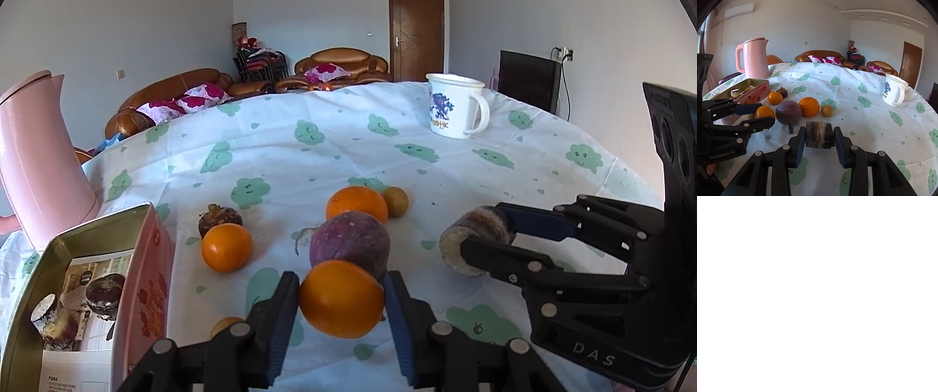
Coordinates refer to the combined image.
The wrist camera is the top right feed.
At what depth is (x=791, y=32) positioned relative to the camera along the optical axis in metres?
2.208

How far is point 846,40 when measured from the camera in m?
3.738

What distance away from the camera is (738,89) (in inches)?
9.82

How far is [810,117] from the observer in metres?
0.203

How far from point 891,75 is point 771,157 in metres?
0.413

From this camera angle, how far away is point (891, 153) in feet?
0.373

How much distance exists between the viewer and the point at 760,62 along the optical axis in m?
0.389

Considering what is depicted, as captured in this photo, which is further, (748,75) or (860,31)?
(860,31)

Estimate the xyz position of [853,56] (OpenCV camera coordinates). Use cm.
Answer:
(148.3, -175.6, 354.5)

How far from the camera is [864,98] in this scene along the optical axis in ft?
0.951

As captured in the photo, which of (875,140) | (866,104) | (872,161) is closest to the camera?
(872,161)

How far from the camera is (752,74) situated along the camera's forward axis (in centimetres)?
38.6

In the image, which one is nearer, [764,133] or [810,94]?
[764,133]

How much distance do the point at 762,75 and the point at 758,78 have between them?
2.5 cm

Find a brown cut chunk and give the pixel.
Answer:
(819,134)

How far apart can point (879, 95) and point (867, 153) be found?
0.334 m

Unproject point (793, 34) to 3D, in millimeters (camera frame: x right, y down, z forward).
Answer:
(-701, -1858, 2283)

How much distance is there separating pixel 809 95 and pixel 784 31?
8.945ft
